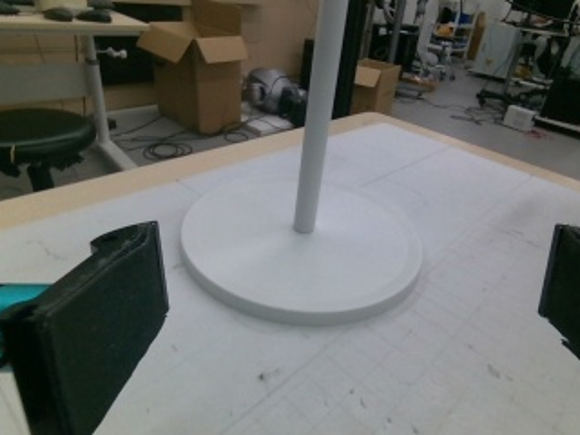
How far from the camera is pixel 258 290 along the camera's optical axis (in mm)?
276

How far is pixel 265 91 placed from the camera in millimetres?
2475

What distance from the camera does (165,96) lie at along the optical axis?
2381 millimetres

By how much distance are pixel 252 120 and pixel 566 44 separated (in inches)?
104.79

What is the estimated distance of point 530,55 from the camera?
386.6 cm

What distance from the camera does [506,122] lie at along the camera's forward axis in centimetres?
297.6

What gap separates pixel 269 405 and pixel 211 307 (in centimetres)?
8.4

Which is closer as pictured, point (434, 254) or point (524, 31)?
point (434, 254)

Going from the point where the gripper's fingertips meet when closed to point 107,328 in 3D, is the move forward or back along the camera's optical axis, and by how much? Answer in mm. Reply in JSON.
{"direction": "back", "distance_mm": 44}

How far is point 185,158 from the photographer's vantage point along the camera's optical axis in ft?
1.57

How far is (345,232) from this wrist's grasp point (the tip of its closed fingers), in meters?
0.24

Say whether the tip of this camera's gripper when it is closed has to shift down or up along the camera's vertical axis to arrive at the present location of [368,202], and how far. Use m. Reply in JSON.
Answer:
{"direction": "up", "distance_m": 0.023}

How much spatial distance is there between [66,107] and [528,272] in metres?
2.19

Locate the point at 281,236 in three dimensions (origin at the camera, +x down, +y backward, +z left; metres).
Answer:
(0.016, -0.337, 0.006)

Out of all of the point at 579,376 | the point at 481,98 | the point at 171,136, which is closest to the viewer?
the point at 579,376

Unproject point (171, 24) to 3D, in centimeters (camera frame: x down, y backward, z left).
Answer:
(-110.7, -228.7, 67.7)

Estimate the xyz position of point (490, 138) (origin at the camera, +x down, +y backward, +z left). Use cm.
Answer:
(-55.3, -266.5, -140.3)

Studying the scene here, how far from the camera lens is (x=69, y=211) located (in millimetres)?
362

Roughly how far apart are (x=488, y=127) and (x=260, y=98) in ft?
5.71

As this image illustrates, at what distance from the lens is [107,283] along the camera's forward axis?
0.07m

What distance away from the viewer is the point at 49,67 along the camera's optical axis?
1671 millimetres

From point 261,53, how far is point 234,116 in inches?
35.13

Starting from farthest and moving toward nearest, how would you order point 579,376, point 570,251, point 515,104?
point 515,104 > point 579,376 > point 570,251

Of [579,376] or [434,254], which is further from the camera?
[434,254]

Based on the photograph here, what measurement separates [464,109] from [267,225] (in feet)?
11.26

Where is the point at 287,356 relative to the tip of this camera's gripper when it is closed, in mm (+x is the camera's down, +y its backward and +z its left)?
(78, -131, 18)
